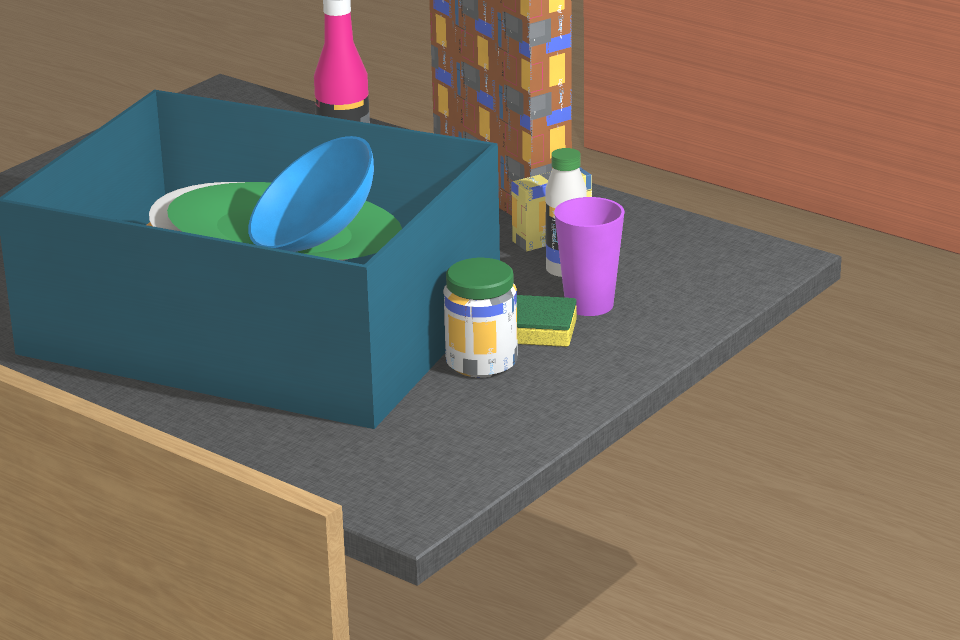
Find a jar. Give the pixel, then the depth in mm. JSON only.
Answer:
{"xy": [480, 317], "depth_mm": 2302}

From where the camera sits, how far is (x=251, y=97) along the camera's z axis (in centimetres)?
298.3

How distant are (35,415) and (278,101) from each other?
3.067 ft

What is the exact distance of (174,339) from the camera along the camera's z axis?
2.308 metres

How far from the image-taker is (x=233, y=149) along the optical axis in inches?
100.43

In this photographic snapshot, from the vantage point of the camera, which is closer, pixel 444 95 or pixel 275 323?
pixel 275 323

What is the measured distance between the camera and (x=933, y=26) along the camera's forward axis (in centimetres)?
403.8

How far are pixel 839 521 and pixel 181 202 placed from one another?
1.380 metres

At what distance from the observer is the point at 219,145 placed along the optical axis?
8.386 ft

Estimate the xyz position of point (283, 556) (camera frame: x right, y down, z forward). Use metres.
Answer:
(-0.162, 0.195, 1.974)

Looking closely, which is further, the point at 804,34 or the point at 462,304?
the point at 804,34

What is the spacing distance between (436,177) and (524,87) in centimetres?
17.3

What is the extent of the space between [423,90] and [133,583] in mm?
2872

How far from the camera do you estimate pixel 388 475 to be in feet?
7.160

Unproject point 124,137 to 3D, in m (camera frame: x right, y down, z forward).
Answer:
(-0.373, -0.191, 2.516)

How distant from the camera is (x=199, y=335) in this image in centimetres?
229.3

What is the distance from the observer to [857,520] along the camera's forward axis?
3.440 meters

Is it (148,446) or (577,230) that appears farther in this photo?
(577,230)
